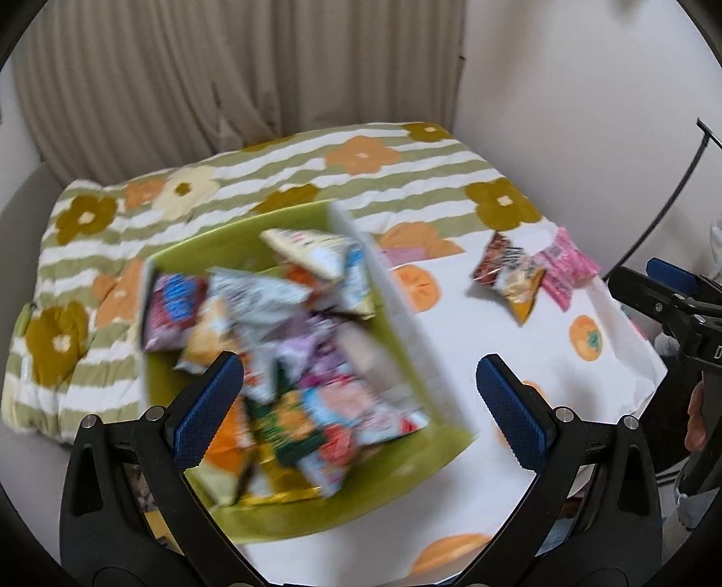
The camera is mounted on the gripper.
Q1. Looking at this photo, what's the depth of the surface at [253, 447]? In cm, please. Answer in JSON.
A1. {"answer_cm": 19.1}

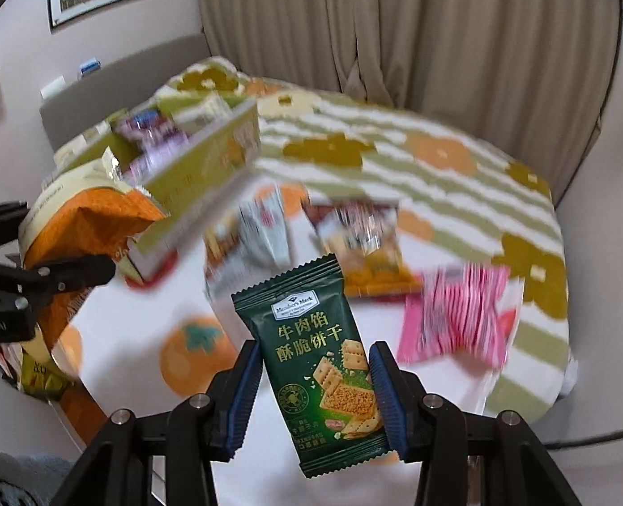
Q2. Looking at this photo, what's the depth of the surface at [514, 366]? In cm, please. Answer in JSON.
A2. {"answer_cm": 38.6}

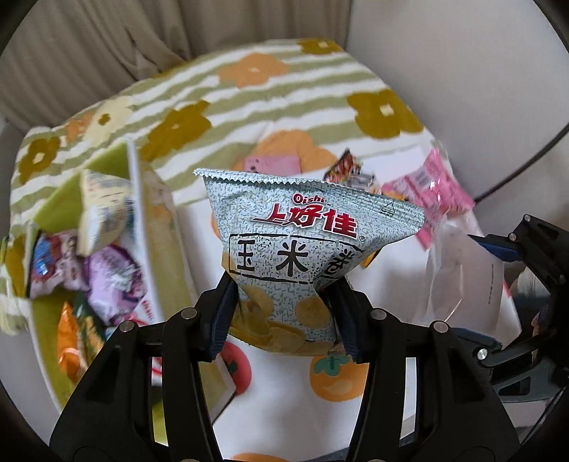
Q3. Looking at this photo, what's the depth of the surface at [210, 61]? In cm, please. Answer in JSON.
A3. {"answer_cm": 73.1}

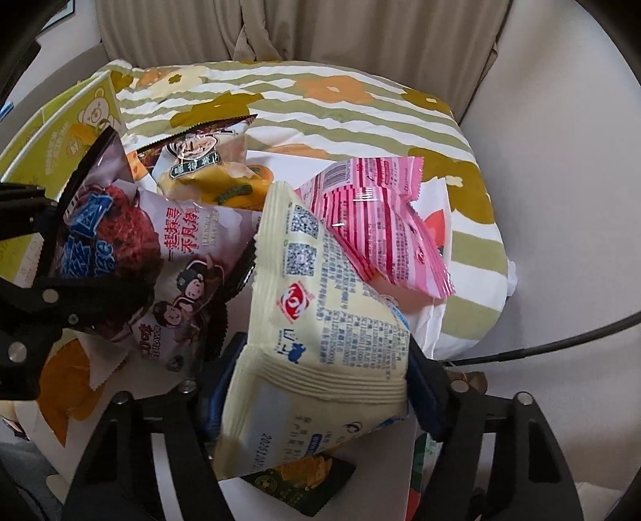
Q4. Looking at this photo, what's the depth of the surface at [469, 178]? In cm, please. Answer in JSON.
A4. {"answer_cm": 51.6}

